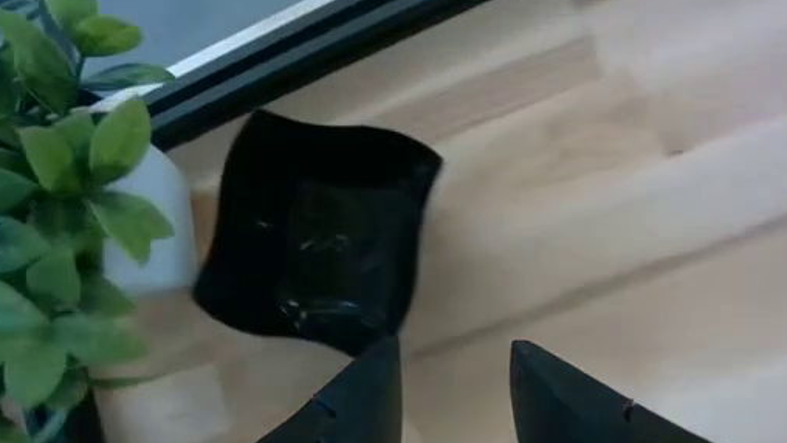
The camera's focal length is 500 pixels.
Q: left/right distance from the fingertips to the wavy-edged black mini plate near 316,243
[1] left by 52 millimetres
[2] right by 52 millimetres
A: 1
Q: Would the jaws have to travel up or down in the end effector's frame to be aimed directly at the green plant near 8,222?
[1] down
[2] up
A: 2
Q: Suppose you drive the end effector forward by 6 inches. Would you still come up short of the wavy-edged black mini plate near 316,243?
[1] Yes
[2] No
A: 2
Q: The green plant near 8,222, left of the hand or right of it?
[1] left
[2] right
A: 1
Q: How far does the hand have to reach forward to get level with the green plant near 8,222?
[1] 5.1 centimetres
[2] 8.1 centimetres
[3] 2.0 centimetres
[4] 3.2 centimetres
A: 4
